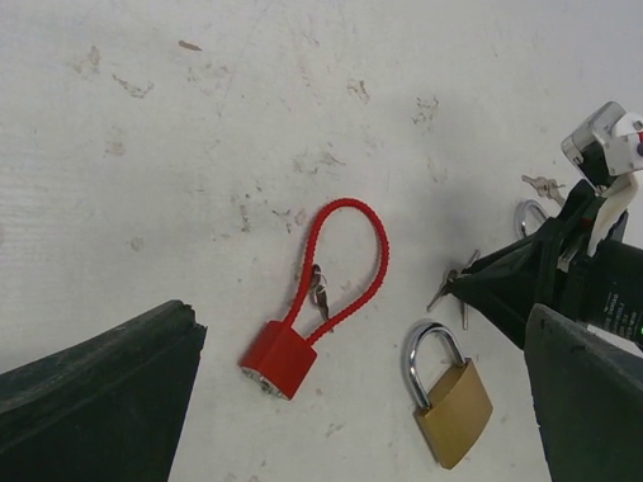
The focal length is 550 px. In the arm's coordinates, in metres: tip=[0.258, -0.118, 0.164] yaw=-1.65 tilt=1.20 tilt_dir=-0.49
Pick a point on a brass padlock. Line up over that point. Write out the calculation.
Brass padlock: pixel (452, 415)
Going straight down, the gripper lands at: (131, 318)
Offset right in the picture ≈ 0.228 m
Offset up in the picture ≈ -0.066 m
Picture right, in the arm's axes = (cos(yaw), sin(yaw)) = (cos(-1.65), sin(-1.65)) = (-0.079, -0.997)
Picture up, in the arm's axes = (-sin(yaw), cos(yaw)) = (0.997, -0.079)
Move = offset right * picture right + offset up * picture up = 0.228 * (-0.079, -0.997) + (-0.066) * (0.997, -0.079) = (-0.084, -0.222) m
New position = tip + move = (0.258, -0.118) + (-0.084, -0.222) = (0.174, -0.340) m
Distance to move = sqrt((-0.084)^2 + (-0.222)^2) = 0.237 m
Already lined up (within 0.02 m)? 0.237 >= 0.02, so no
